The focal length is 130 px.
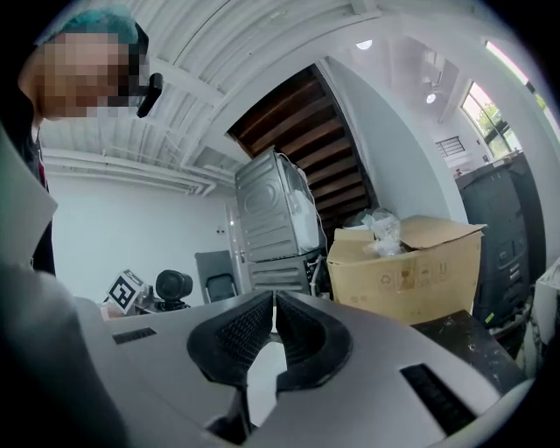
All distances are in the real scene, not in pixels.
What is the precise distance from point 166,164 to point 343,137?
2.773m

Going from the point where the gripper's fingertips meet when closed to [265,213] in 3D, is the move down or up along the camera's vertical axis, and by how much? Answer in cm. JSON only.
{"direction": "up", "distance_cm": 12.3}

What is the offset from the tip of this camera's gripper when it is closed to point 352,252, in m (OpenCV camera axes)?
(0.318, 0.076, 0.418)

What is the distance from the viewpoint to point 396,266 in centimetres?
30.6

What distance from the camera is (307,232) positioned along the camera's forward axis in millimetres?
891

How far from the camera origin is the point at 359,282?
1.235 feet

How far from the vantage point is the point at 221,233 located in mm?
2523

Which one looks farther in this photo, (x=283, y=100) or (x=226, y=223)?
(x=226, y=223)

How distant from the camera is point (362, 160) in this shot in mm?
1784

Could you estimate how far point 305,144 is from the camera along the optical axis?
60.05 inches

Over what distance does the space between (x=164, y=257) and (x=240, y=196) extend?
1609mm

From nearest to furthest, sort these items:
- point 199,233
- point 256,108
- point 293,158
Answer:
1. point 256,108
2. point 293,158
3. point 199,233

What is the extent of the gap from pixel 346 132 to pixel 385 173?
696 mm

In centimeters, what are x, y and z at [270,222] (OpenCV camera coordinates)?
(-6.7, 0.1, 93.0)

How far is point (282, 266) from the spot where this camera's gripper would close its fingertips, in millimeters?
783

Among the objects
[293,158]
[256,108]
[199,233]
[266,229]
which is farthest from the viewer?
[199,233]

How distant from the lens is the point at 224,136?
141.6 centimetres

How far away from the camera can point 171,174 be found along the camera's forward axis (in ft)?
5.247

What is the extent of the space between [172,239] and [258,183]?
1778 millimetres

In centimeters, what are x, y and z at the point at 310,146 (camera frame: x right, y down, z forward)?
(39.1, -99.8, 157.3)

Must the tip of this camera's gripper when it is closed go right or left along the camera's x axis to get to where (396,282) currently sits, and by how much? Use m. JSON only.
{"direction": "right", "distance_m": 0.360}

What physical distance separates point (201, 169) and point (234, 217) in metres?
1.322

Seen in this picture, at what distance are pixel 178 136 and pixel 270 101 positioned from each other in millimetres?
1327

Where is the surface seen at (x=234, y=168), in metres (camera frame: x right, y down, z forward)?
(-0.828, -0.990, 2.246)

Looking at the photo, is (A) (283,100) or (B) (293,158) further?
(B) (293,158)

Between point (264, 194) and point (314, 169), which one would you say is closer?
point (264, 194)

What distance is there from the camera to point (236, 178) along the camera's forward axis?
1.174m
